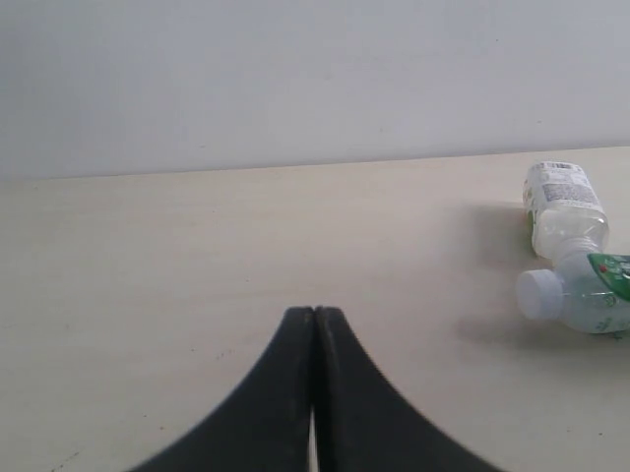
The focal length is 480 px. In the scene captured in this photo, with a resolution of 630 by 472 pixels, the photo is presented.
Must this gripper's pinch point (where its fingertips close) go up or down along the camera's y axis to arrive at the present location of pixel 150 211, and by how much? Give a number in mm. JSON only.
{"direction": "up", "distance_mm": 34}

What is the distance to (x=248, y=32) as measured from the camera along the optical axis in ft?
2.000

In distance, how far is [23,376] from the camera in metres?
0.367

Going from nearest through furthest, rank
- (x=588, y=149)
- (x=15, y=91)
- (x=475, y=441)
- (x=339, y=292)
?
(x=475, y=441) → (x=339, y=292) → (x=15, y=91) → (x=588, y=149)

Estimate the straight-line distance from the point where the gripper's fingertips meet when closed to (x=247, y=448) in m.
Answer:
0.058

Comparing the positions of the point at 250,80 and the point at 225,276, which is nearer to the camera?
the point at 225,276

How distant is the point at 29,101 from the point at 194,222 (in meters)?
0.269

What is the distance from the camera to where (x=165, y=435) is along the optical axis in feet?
1.060

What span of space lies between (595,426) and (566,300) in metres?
0.093

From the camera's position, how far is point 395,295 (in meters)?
0.446

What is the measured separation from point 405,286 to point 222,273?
17.7 cm

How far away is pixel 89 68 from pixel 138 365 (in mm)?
399

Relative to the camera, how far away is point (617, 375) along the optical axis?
1.201 feet

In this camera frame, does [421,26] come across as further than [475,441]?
Yes

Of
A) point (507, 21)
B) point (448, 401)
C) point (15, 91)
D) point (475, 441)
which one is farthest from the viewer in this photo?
point (507, 21)

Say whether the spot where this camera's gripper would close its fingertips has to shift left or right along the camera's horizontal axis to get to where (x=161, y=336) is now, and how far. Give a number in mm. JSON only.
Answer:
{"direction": "left", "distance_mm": 127}

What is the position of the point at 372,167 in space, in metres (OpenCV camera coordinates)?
(0.085, -0.067, 0.694)

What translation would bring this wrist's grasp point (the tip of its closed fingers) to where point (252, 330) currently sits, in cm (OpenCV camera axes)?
(-5.3, 6.6, 28.7)

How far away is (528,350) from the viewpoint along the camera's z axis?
387mm

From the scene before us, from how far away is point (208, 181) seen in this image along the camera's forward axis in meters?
0.658

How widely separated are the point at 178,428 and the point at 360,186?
39.3 cm

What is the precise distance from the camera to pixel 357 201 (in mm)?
606

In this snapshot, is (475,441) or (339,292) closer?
(475,441)

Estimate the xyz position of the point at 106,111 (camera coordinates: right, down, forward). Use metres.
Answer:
(-0.268, -0.133, 0.632)

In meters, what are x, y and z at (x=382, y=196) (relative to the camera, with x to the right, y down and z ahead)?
(0.088, -0.023, 0.619)

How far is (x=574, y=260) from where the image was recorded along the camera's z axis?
0.419 m

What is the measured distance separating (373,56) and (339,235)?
0.873ft
